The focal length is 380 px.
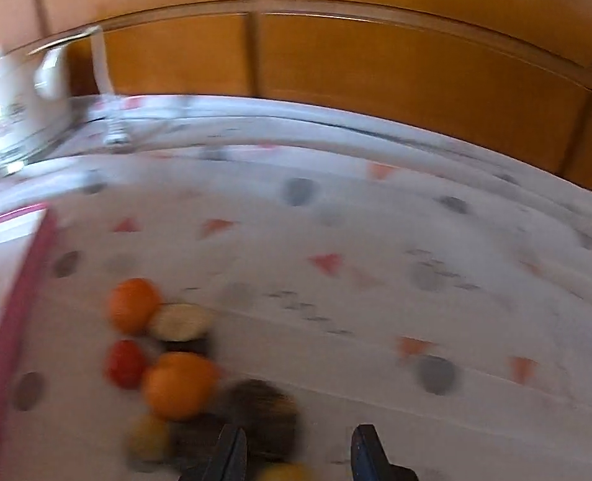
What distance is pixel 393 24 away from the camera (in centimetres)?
35.2

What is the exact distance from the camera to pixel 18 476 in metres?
0.153

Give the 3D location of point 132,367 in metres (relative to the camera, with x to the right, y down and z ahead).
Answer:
(-0.097, 0.070, 0.200)

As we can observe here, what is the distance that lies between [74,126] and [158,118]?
14.9cm

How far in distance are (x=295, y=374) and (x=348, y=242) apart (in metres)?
0.125

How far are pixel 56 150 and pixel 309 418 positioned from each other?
501 millimetres

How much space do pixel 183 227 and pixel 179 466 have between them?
7.87 inches

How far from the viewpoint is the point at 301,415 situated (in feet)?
0.653

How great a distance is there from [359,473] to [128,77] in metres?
0.578

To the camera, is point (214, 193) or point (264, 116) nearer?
point (214, 193)

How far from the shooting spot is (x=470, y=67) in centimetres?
34.9

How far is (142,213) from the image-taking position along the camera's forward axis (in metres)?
0.332

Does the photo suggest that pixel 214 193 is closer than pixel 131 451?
No

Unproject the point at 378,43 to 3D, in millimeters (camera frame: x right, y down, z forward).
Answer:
(86, -221, 372)

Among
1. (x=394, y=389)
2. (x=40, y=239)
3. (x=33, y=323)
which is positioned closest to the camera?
(x=394, y=389)

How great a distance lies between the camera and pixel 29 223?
311 mm

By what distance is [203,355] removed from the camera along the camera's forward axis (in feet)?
0.705

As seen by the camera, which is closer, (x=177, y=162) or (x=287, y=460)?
(x=287, y=460)

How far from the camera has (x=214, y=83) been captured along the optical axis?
18.43 inches

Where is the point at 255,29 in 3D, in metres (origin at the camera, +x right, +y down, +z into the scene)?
(-0.046, -0.257, 0.406)

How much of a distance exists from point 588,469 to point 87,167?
512mm

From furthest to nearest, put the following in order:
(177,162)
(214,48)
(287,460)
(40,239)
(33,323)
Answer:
(214,48), (177,162), (40,239), (33,323), (287,460)

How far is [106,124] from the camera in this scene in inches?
19.72
